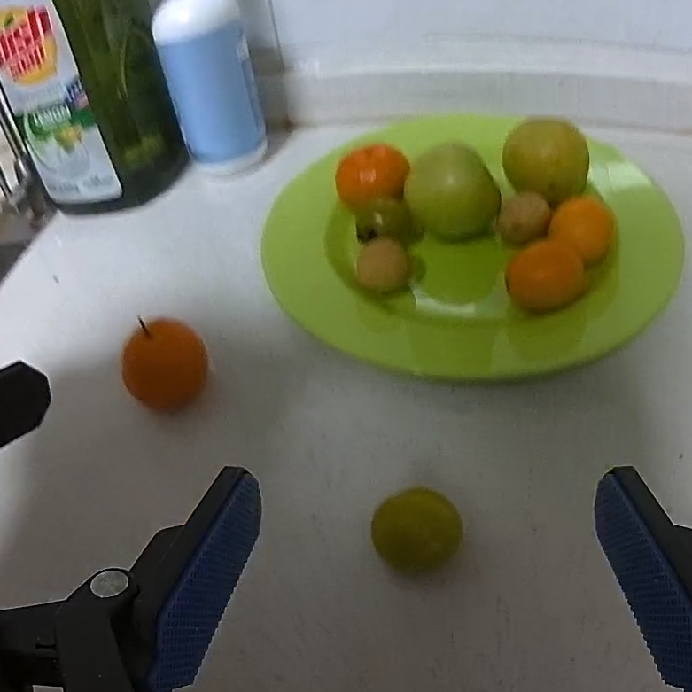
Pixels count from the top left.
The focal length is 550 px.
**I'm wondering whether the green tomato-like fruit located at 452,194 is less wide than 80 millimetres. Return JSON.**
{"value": true}

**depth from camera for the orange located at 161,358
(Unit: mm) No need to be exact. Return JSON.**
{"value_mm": 208}

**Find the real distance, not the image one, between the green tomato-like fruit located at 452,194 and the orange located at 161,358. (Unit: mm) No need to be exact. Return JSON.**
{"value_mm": 154}

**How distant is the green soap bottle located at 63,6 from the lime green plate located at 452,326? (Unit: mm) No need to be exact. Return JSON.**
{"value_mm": 299}

